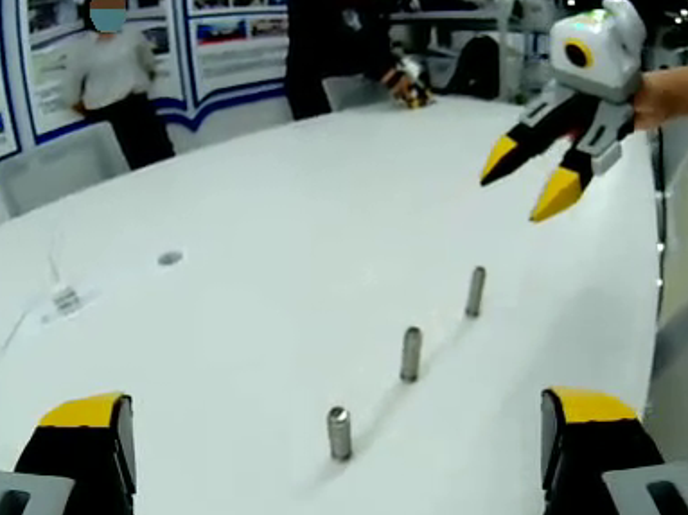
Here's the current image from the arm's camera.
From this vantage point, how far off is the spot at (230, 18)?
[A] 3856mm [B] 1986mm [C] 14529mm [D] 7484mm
B
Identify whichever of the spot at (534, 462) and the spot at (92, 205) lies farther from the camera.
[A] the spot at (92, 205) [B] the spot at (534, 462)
A
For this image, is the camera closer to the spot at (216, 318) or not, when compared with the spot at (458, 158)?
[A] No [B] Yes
B
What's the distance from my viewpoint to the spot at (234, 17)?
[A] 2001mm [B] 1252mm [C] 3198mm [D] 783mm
A
